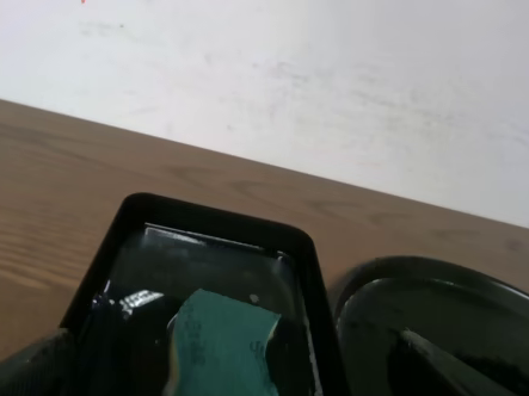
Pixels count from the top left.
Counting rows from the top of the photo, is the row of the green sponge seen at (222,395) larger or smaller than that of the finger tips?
larger
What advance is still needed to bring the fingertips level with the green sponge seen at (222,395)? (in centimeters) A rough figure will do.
9 centimeters
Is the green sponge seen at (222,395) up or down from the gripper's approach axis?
down
